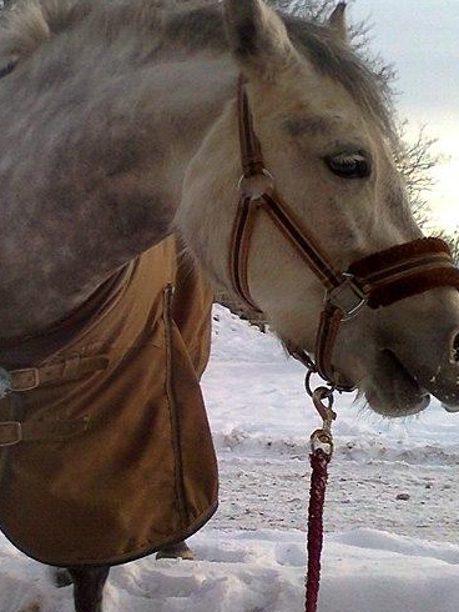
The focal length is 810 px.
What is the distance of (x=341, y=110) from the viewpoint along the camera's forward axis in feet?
5.02

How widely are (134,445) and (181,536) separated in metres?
0.30

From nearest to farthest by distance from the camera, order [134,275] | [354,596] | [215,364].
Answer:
[134,275] < [354,596] < [215,364]

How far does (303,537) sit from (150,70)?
274 cm

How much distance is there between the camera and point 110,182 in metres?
1.85

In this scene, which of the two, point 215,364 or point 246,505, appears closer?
point 246,505

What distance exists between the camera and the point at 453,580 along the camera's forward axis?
266 centimetres

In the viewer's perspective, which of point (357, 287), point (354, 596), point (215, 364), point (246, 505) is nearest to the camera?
point (357, 287)

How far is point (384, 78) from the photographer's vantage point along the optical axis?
1.73m

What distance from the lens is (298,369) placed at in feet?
35.3

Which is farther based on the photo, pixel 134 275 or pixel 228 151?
pixel 134 275

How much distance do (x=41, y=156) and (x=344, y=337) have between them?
2.94ft

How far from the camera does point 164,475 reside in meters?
2.26

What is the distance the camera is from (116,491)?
2130mm

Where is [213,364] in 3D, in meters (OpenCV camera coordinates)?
(-0.21, 0.76, 10.77)

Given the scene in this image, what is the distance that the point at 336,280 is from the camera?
4.77 feet

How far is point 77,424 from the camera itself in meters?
2.06

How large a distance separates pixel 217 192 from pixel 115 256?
0.43m

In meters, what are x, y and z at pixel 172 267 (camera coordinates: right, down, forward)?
(-0.18, -0.13, 2.62)

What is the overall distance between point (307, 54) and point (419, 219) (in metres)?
0.41

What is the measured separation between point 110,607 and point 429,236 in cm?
201

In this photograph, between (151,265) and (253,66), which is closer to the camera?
(253,66)

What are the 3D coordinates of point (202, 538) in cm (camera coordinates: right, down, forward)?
(-12, 108, 383)
